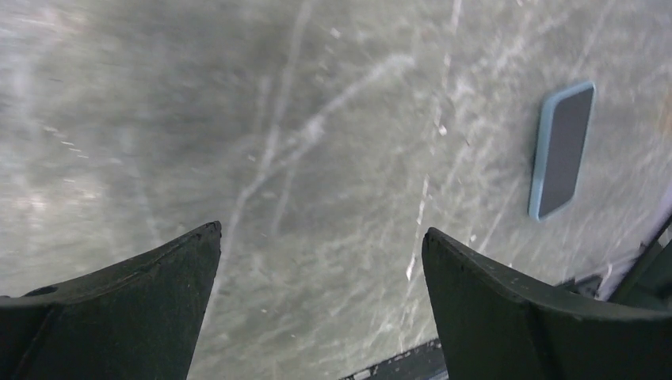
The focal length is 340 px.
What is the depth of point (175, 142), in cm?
19.4
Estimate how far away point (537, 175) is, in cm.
37.4
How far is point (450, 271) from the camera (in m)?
0.112
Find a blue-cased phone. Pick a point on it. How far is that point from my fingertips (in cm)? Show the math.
Where the fingertips would meet: pixel (321, 232), depth ≈ 14.9 cm
Blue-cased phone: pixel (563, 150), depth ≈ 36.9 cm
Forward = object depth − fingertip depth = 36.9 − 14.9 = 22.0 cm
Right of the fingertips ≈ 25.4 cm
Down from the fingertips ≈ -6.3 cm
Straight-line distance = √(forward² + right² + down²) = √(22.0² + 25.4² + (-6.3)²) = 34.2 cm
